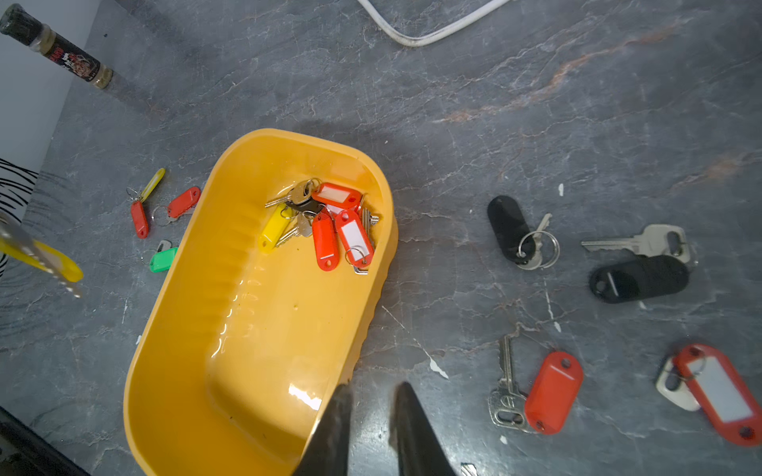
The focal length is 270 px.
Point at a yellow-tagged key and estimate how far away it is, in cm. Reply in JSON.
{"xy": [276, 225], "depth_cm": 26.0}
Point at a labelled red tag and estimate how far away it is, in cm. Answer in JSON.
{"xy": [186, 200], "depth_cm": 31.8}
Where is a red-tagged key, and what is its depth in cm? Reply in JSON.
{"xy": [551, 397], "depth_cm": 16.9}
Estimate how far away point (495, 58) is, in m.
0.230
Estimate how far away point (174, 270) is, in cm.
21.2
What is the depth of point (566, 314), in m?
0.178
